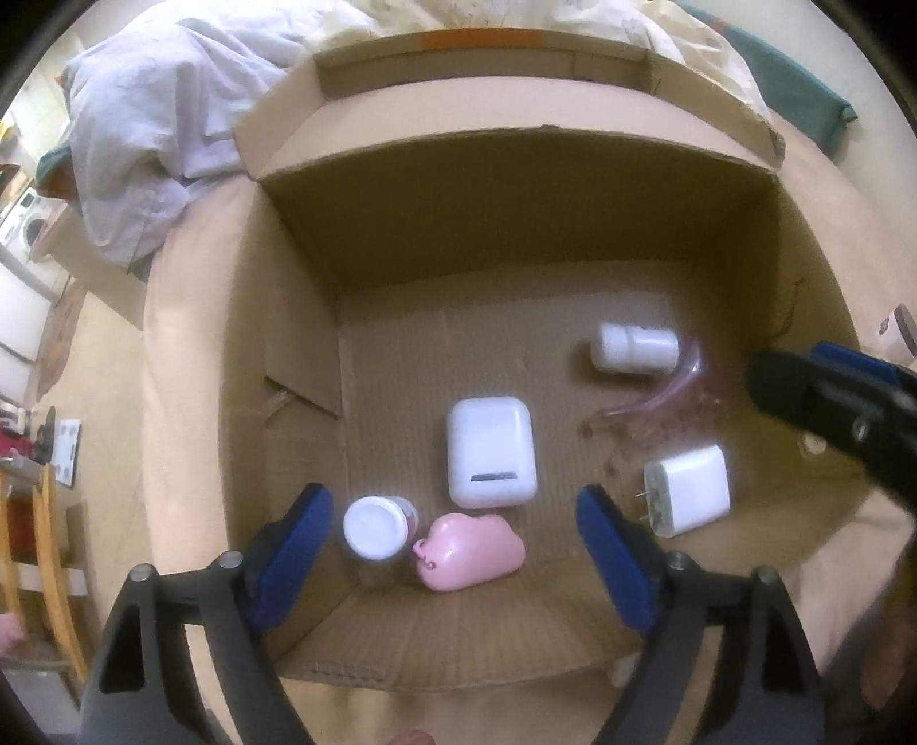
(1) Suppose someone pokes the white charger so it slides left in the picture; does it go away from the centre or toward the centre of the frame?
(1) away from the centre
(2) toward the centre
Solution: (2)
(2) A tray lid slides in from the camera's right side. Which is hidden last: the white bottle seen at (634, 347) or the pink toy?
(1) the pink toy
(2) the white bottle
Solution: (1)
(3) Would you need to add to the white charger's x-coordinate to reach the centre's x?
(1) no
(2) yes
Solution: (1)
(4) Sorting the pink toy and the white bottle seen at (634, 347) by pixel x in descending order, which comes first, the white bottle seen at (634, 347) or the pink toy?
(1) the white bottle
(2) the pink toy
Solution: (1)
